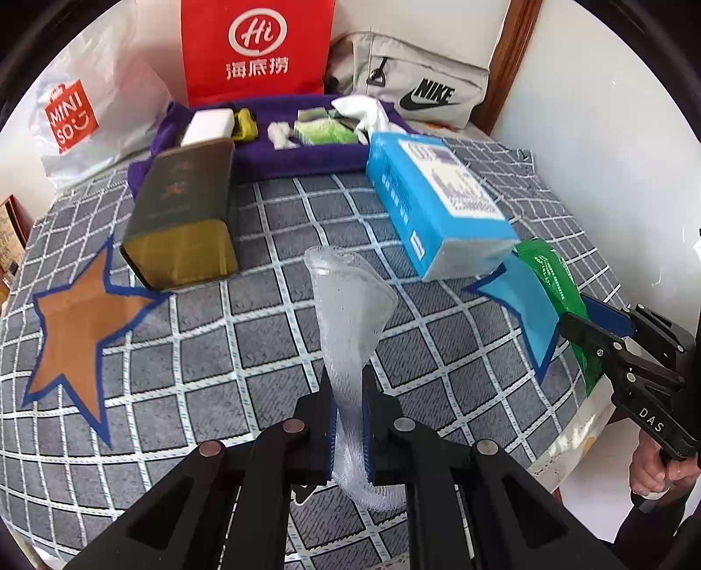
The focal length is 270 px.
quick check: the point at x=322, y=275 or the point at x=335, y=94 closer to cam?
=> the point at x=322, y=275
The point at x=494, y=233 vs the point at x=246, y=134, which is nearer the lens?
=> the point at x=494, y=233
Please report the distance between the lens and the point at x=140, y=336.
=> 15.2 cm
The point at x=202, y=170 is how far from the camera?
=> 15.9 cm
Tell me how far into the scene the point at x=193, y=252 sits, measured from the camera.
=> 15.5 cm
